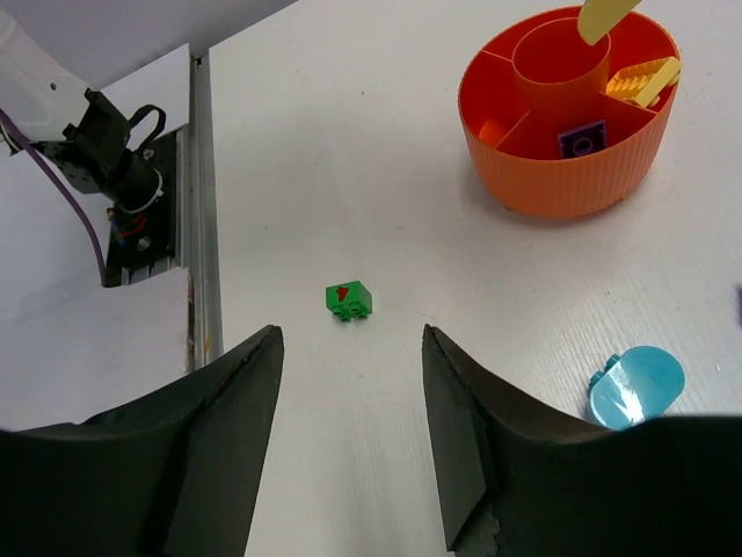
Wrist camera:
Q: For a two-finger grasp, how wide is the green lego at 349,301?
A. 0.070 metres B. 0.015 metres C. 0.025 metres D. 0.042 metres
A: D
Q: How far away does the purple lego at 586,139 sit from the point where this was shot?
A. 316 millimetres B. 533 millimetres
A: A
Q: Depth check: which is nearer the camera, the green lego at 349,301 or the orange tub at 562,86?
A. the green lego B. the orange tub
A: B
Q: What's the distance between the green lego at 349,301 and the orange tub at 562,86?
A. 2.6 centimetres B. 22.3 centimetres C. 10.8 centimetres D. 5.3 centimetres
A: B
